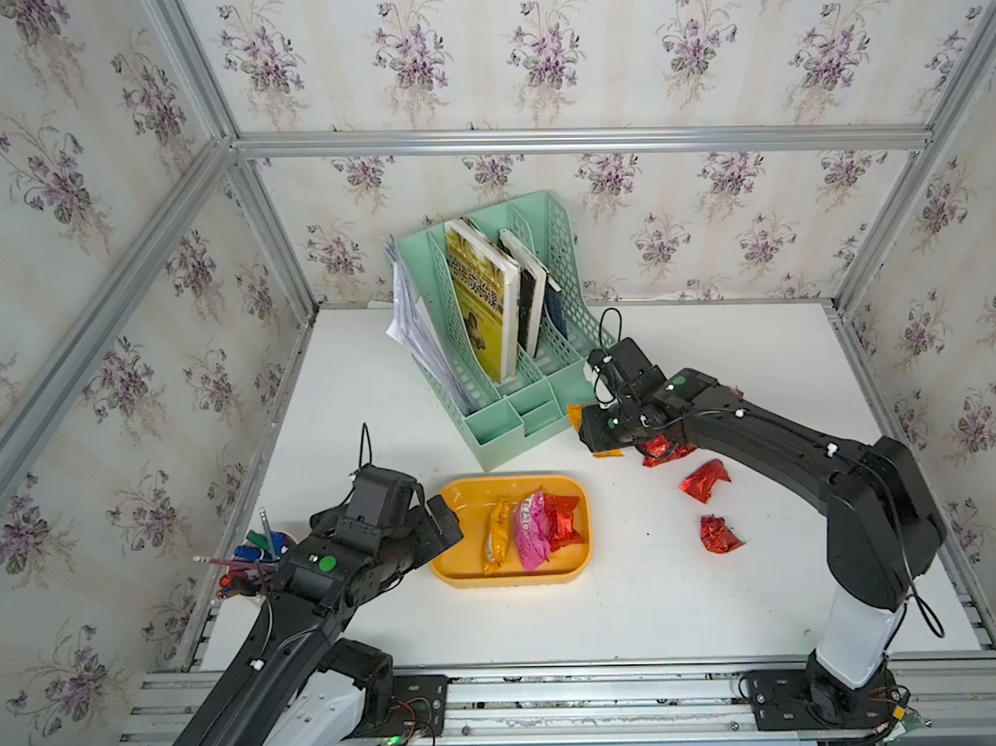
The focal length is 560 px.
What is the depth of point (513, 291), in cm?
93.5
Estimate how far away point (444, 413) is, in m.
1.05
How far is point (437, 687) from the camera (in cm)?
75.5
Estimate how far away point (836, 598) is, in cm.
57.5
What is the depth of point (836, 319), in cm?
126.2
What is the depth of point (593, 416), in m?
0.80
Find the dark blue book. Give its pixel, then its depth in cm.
(556, 311), 105.8 cm
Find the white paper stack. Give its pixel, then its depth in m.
(408, 325), 0.796 m
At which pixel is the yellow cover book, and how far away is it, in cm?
(487, 281), 94.6 cm
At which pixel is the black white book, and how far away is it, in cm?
(531, 274), 98.3 cm
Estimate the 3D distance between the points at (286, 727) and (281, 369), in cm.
76.5
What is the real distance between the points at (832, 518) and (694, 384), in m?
0.21
